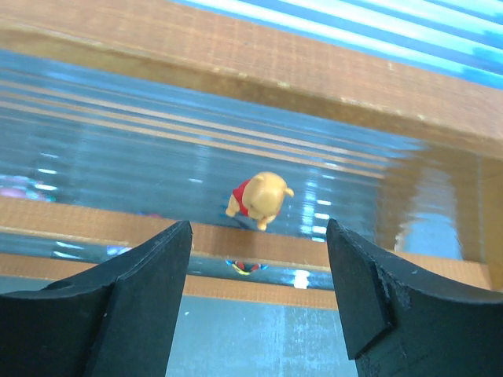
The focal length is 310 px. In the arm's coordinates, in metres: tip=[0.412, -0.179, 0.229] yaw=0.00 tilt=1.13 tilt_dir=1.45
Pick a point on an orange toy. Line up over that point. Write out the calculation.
Orange toy: pixel (257, 198)
Going straight down, the gripper lands at: (240, 237)
Error right in the picture ≈ 0.003 m
Error up in the picture ≈ 0.018 m
Picture right, in the arm's axes = (cos(yaw), sin(yaw)) = (cos(0.00), sin(0.00)) = (1.000, 0.000)
Picture up, in the arm's axes = (-sin(yaw), cos(yaw)) = (0.000, 1.000)
Move = error right × picture right + error up × picture up = 0.003 × (1.000, 0.000) + 0.018 × (0.000, 1.000) = (0.003, 0.018) m
New position = tip + move = (0.412, -0.179) + (0.003, 0.018) = (0.415, -0.161) m
Length of the move = √(0.003² + 0.018²) = 0.018 m
Lined up already (within 0.02 m)? 0.018 < 0.02, so yes
